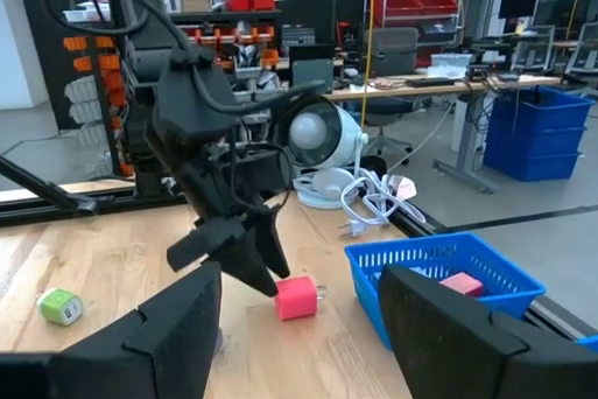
- How far is it, along the gripper's heading, from the fingertips to the pink block at pixel (295, 298)? Roughly is fine. Spell it out.
- twenty-four centimetres
- How far is it, along the gripper's heading, from the fingertips to the blue bin at pixel (442, 256)? Roughly is fine. Spell it out.
- twenty-nine centimetres
- Which one, up or down in the camera frame, makes the tool point straight at the pink block at pixel (295, 298)?
- down
